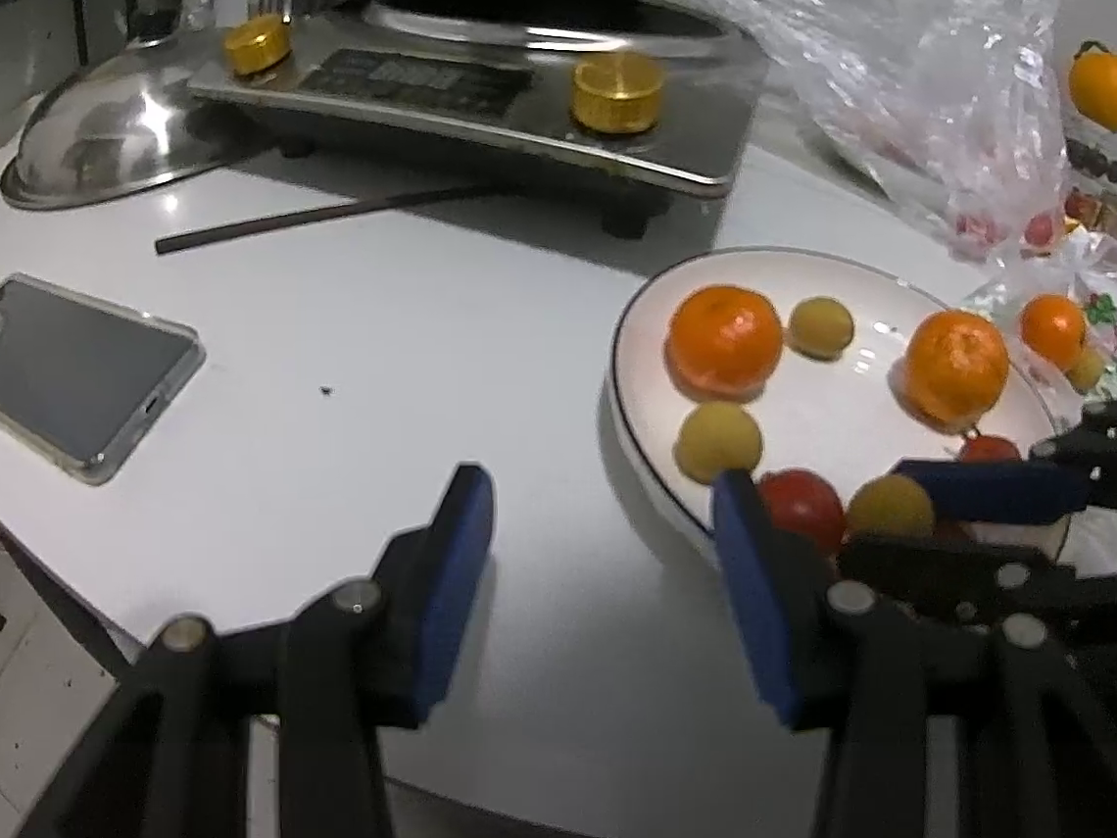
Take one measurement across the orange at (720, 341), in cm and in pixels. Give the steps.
Real span ~ 4.0 cm
Endpoints: (668, 331), (781, 353)
Span in the image = sqrt((781 - 668)**2 + (353 - 331)**2) = 115 px
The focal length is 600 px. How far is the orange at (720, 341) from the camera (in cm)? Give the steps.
Distance = focal length * real span / span in the image = 600 * 4.0 / 115 = 20.9 cm
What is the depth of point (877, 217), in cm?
39.4
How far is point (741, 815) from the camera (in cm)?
10.7
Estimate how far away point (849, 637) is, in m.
0.068
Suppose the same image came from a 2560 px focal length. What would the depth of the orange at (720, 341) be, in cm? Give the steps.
Distance = focal length * real span / span in the image = 2560 * 4.0 / 115 = 89.0 cm
